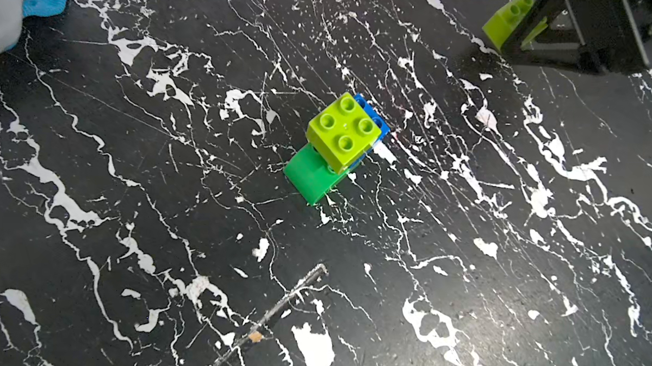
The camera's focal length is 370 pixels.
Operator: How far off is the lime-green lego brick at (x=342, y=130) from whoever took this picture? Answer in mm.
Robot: 212
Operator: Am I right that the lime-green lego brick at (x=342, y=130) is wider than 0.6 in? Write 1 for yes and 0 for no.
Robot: 1
